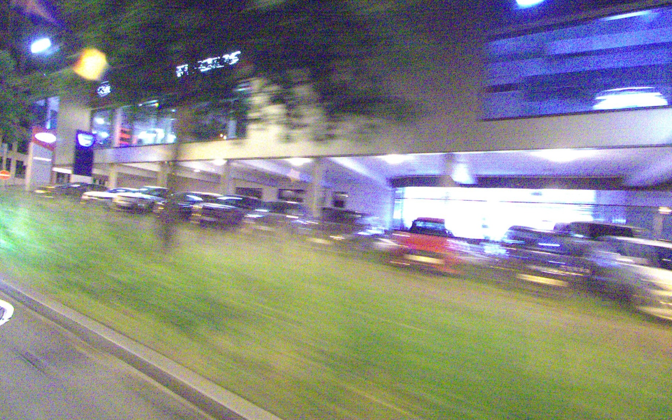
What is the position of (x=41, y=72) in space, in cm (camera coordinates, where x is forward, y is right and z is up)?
(592, -508, 243)

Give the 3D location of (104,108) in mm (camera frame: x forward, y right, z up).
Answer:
(6501, -4388, 2014)

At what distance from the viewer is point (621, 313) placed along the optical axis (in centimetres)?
660

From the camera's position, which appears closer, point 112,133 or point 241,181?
point 112,133

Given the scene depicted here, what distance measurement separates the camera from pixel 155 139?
862 inches

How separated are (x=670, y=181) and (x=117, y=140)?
3298 cm

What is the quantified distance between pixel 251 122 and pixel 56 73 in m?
3.56

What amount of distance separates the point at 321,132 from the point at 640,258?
275 inches

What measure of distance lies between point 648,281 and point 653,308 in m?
0.52

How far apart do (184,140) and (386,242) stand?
12806 mm

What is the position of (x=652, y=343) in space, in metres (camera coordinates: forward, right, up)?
(5.05, 4.61, -1.75)

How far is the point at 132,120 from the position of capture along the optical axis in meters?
7.28

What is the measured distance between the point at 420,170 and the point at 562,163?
7219 mm

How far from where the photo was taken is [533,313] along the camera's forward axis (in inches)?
240

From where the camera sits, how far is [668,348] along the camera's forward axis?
195 inches

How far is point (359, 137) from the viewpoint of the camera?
7.02 m

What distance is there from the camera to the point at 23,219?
6.61 m

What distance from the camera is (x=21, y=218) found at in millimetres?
7030

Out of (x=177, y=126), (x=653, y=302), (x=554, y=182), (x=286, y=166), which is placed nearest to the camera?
(x=177, y=126)

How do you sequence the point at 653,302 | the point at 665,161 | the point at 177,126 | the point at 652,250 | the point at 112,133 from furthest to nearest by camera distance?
the point at 112,133 → the point at 665,161 → the point at 652,250 → the point at 653,302 → the point at 177,126

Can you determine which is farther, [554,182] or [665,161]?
[554,182]

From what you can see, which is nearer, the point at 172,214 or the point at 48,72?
the point at 172,214

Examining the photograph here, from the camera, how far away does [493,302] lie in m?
6.63
